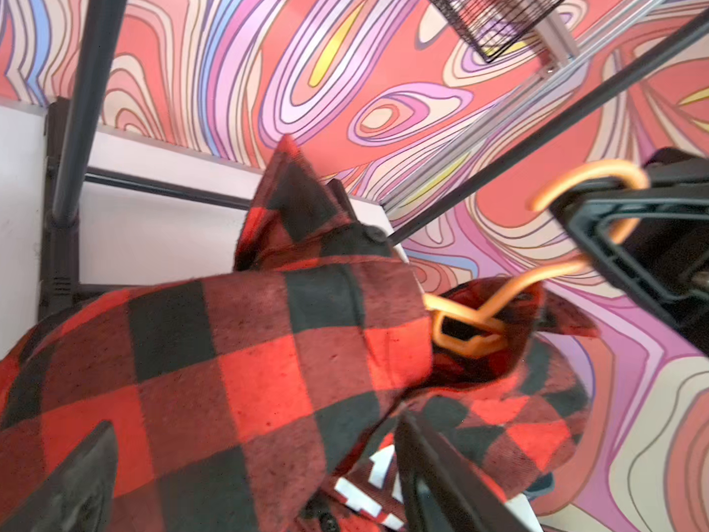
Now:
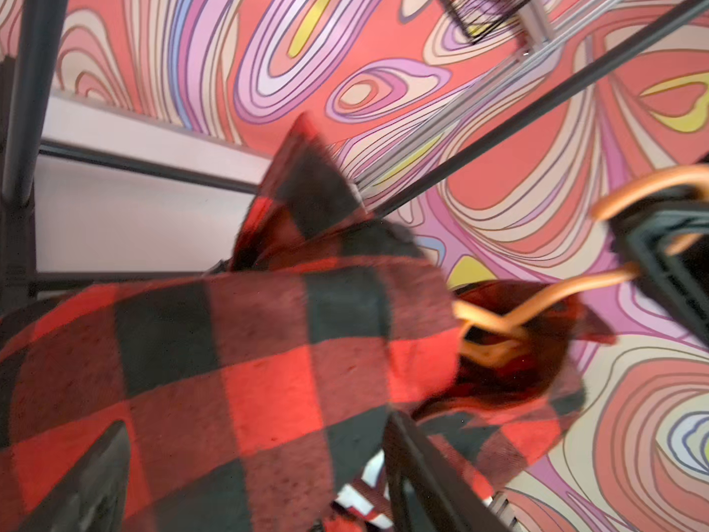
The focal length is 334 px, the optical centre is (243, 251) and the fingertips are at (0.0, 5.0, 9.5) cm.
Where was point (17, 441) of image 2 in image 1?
[46, 411]
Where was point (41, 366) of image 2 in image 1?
[68, 353]
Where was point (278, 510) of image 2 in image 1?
[278, 493]
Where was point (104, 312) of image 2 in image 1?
[120, 308]
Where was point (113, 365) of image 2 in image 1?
[126, 353]
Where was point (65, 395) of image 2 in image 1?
[86, 377]
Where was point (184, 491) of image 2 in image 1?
[187, 471]
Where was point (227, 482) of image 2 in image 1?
[228, 467]
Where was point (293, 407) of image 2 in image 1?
[283, 393]
